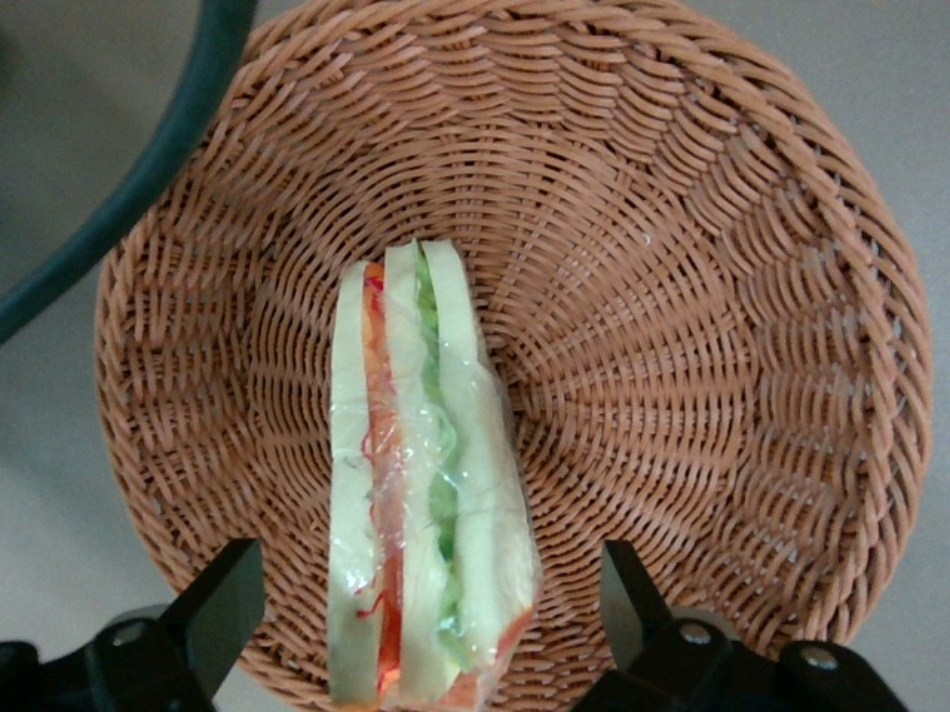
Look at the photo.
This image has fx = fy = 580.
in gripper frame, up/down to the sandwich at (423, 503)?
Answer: 0.6 inches up.
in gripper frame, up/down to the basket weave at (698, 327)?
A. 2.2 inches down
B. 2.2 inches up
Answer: B
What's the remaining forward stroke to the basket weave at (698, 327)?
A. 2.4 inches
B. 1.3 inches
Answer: A
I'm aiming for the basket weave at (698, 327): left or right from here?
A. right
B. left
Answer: A
